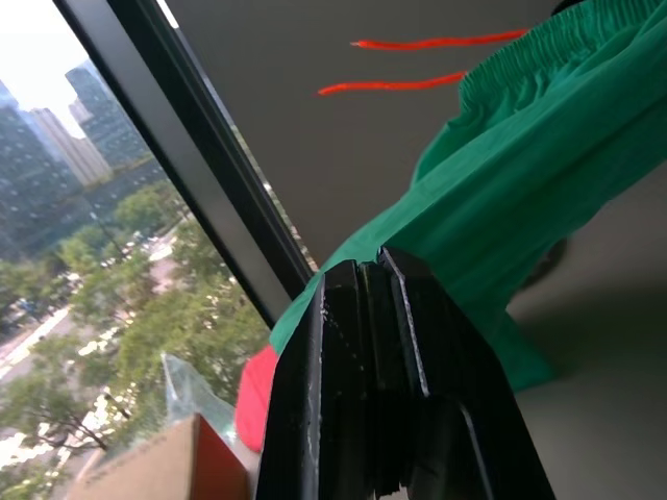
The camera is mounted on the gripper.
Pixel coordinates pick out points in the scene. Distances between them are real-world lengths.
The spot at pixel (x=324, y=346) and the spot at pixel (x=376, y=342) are 0.4 inches apart.
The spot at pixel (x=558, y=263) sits 18.2 inches from the camera.
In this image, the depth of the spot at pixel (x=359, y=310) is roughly 2.7 inches.
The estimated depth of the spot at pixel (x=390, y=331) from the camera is 2.7 inches.
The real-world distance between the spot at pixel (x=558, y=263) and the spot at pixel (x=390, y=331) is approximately 18.3 inches.
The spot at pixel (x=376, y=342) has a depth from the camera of 2.6 inches.
